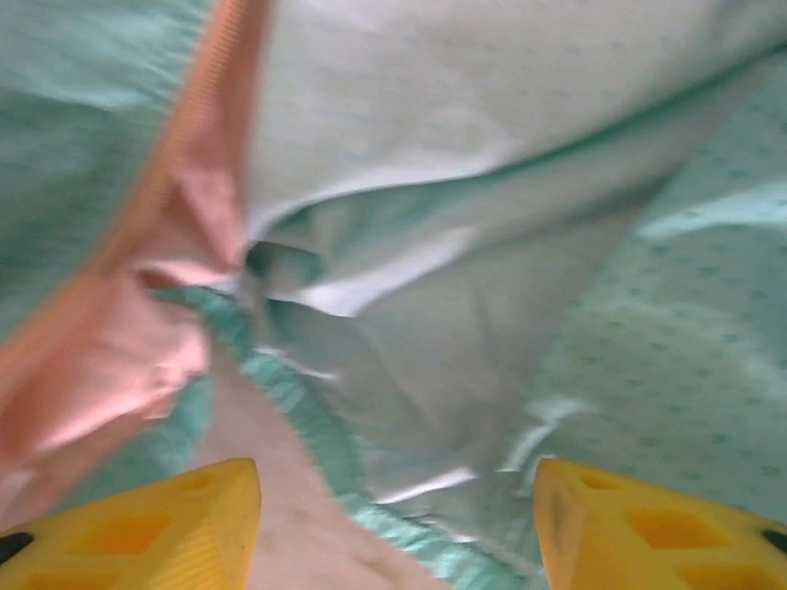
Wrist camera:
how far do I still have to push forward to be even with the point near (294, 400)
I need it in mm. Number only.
92
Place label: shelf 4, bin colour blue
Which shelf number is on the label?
Shelf 4
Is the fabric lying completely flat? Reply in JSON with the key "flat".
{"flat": false}
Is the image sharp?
No, it's rather soft and blurry.
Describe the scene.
Rumpled pale green fabric with small darker marks fills much of the view, alongside a salmon-pink strip and folds on the left. A pale pinkish surface shows below. Two yellow gripper fingers reach in from the bottom corners.
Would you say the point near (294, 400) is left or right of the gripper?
left
